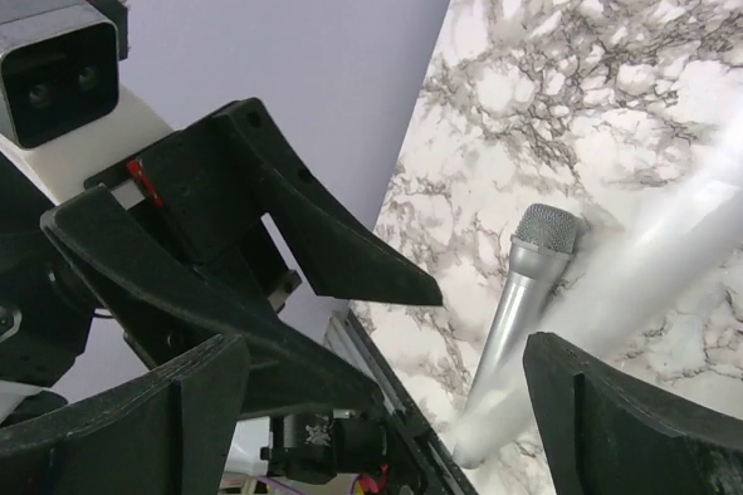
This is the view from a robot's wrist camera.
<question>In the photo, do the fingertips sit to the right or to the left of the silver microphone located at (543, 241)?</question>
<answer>Left</answer>
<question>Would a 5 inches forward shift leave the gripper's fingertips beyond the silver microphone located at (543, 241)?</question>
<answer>No</answer>
